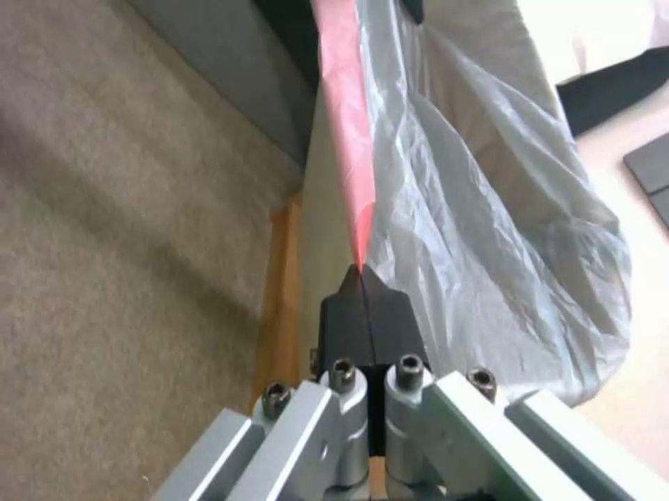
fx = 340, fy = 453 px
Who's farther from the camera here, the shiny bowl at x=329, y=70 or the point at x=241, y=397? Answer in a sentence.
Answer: I can't tell, because I don't see any shiny bowl.
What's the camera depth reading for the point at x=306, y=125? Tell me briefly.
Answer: The camera is 32.8 inches from the point at x=306, y=125.
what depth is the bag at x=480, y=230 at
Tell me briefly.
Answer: About 8.1 inches from the camera.
